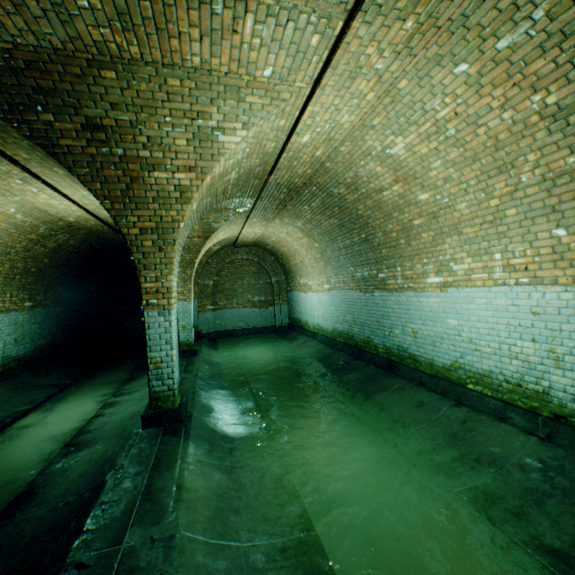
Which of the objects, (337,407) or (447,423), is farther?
(337,407)

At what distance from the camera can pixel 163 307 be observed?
181 inches

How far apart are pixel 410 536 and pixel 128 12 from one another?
5365mm

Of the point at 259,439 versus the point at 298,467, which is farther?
the point at 259,439

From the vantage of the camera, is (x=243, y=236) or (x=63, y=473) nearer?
(x=63, y=473)

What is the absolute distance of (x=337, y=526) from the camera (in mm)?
3008

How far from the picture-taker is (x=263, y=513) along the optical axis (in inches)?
119

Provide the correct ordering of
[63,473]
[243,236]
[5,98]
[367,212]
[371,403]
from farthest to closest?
[243,236]
[367,212]
[371,403]
[63,473]
[5,98]

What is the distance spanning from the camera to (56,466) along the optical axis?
416 cm

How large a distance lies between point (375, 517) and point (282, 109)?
16.0ft

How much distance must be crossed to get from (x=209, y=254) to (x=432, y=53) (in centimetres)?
1155

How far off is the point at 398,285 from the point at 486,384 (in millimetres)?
2490

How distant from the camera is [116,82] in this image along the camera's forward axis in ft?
9.96

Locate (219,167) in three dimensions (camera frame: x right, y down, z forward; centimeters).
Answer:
(-100, -177, 425)

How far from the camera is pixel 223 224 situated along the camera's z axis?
867 centimetres

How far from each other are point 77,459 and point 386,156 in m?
6.67

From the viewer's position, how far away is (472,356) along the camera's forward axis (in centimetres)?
461

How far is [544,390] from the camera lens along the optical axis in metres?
3.63

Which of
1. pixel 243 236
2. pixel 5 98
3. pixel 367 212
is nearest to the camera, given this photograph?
pixel 5 98

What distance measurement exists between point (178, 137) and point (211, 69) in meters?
0.99

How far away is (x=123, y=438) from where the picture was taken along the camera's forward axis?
4375mm

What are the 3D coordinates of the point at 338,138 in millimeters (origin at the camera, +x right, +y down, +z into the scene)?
(772, -2263, 4375)

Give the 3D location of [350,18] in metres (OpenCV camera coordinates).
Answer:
(0.54, -2.31, 2.47)
